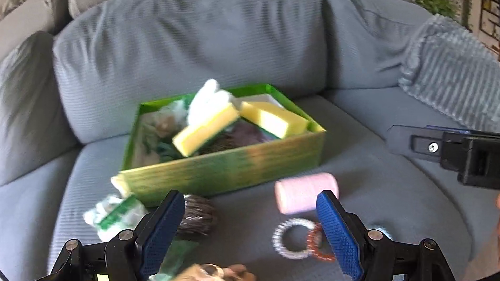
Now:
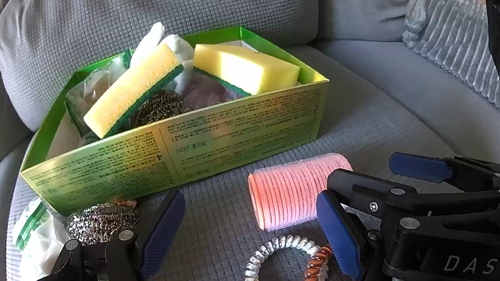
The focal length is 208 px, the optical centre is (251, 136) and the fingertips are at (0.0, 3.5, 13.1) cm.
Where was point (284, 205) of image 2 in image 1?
[296, 202]
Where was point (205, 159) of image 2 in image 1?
[250, 174]
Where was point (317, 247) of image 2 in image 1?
[314, 225]
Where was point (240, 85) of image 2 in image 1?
[272, 132]
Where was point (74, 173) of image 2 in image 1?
[164, 177]
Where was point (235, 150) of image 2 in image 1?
[268, 170]
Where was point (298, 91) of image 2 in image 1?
[307, 137]
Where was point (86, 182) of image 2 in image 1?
[171, 183]
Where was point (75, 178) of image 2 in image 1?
[164, 180]
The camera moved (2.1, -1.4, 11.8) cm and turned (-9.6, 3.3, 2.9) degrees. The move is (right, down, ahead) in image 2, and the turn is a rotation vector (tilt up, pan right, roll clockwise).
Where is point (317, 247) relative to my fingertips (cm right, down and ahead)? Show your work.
Match in image 1: (314, 225)
Lens distortion: large, but it mostly cancels out here
With the camera's turn undone = (314, 225) rotated by (9.6, -3.3, -2.9) degrees = (301, 182)
Shift in y = 182 - 247 = -65 px
Pixels from centre = 182 - 136 = 46 px
Depth = (focal length × move down - pixels from centre × move ahead) / shift = (208 × (-1.4) - 46 × 11.8) / (-65) = (-291.2 - 542.8) / (-65) = -834 / (-65) = 12.8 cm
Right of the camera ≈ 4.7 cm
Down from the camera ≈ 7.9 cm
From the fingertips = (right, down, depth) - fingertips = (4.7, 7.9, 12.8) - (0.0, 3.5, 13.1) = (4.7, 4.4, -0.3) cm
Is that point where the fingertips would close? no
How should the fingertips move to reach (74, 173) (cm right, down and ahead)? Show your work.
Match in image 1: (164, 177)
Lens distortion: too large to triangulate
Estimated depth ≈ 11.1 cm
Right of the camera ≈ -13.0 cm
Down from the camera ≈ 2.7 cm
From the fingertips = (right, down, depth) - fingertips = (-13.0, 2.7, 11.1) - (0.0, 3.5, 13.1) = (-13.0, -0.8, -2.0) cm
Is that point where the fingertips would close? no
